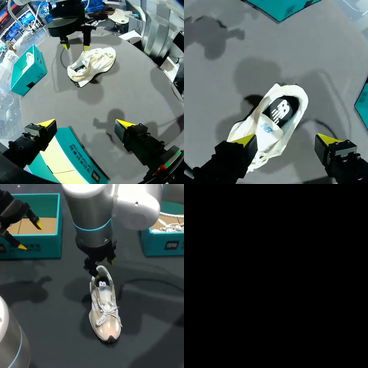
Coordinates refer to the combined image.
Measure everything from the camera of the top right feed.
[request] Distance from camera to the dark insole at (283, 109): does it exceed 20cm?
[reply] Yep
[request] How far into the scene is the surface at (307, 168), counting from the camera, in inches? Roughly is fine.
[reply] 11in
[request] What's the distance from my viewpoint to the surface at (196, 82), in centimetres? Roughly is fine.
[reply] 26cm
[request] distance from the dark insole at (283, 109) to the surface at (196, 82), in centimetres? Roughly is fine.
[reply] 27cm
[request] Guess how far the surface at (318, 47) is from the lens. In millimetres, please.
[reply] 308mm
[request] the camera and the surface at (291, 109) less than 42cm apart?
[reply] Yep
